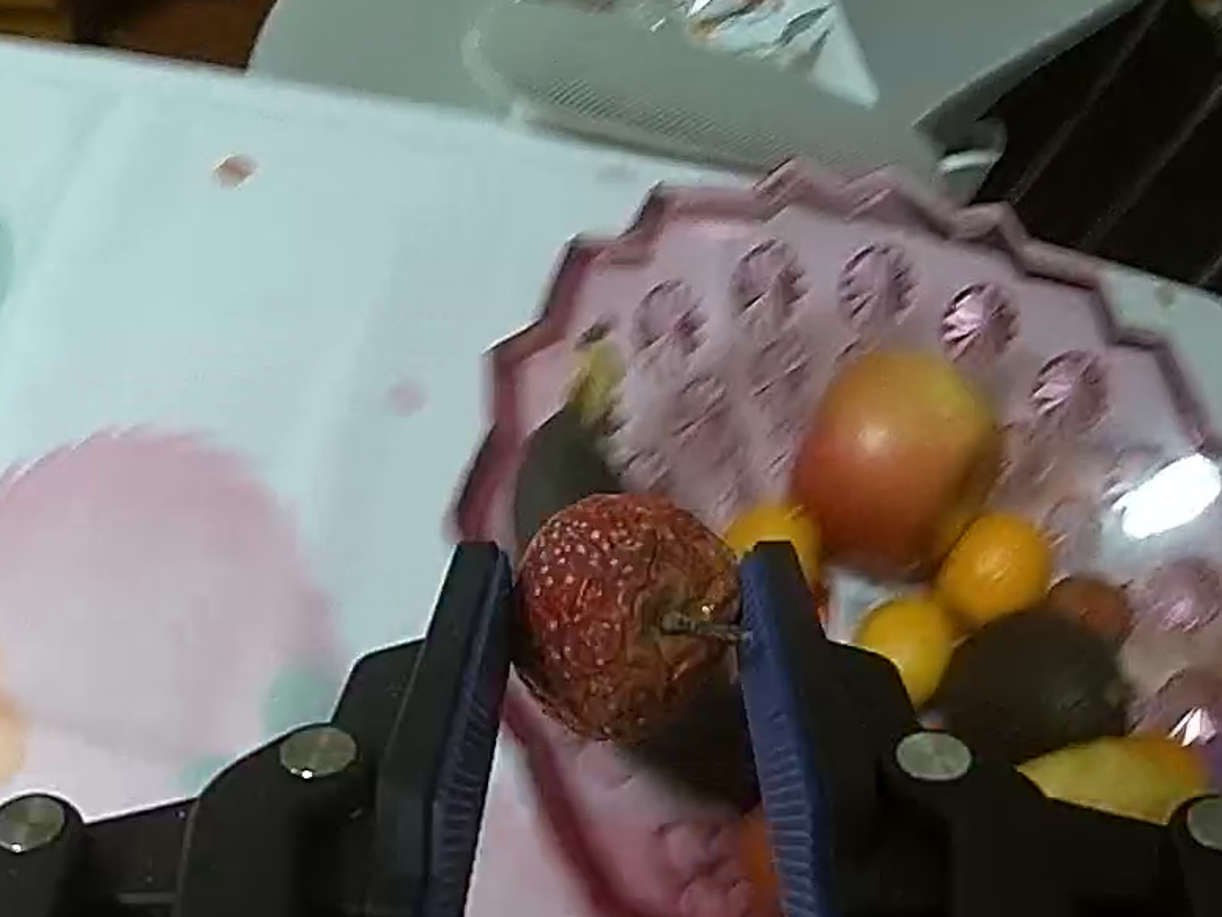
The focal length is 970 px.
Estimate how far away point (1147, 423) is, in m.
0.312
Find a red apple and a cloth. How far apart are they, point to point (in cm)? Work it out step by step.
Red apple: pixel (898, 457), depth ≈ 26.4 cm
Cloth: pixel (120, 386), depth ≈ 27.6 cm
Difference across the image ≈ 23.5 cm
Depth difference = 27.6 - 26.4 = 1.2 cm
Straight-line distance = √(difference across the image² + depth difference²) = √(23.5² + 1.2²) = 23.5 cm
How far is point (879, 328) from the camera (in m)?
0.328
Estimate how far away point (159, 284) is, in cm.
30.1
